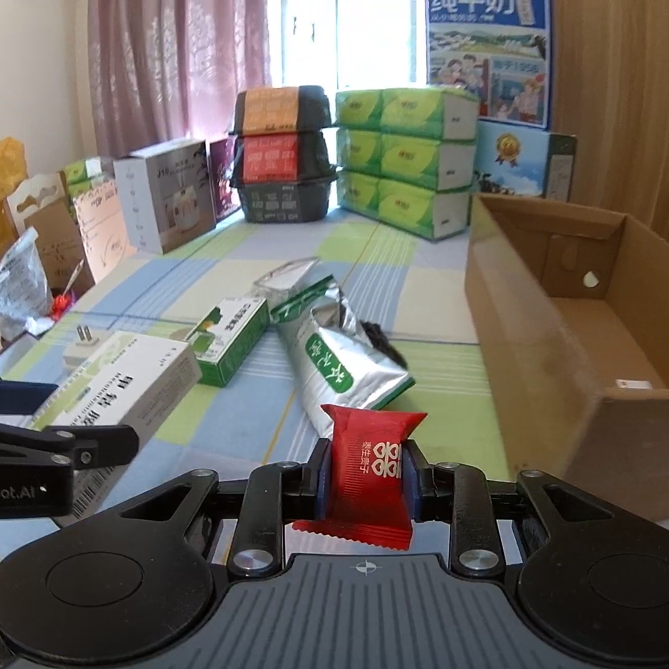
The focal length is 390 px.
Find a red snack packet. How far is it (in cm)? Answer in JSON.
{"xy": [365, 507], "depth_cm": 12.6}
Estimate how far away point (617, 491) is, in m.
0.177
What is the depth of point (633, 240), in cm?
37.0
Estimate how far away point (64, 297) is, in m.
0.919
